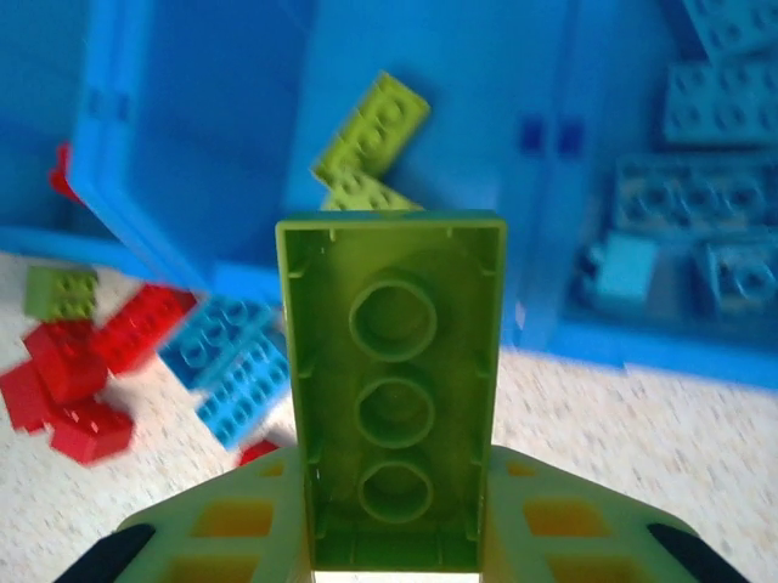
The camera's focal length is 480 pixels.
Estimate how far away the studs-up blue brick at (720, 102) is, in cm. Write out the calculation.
Real size ≈ 3.4 cm
Opposite edges: (720, 66), (720, 145)
Apparent size = 145 − 66 = 79 px
Depth = focal length × real size / apparent size = 480 × 3.4 / 79 = 20.7 cm
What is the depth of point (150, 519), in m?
0.064
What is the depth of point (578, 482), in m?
0.074
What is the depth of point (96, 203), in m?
0.174
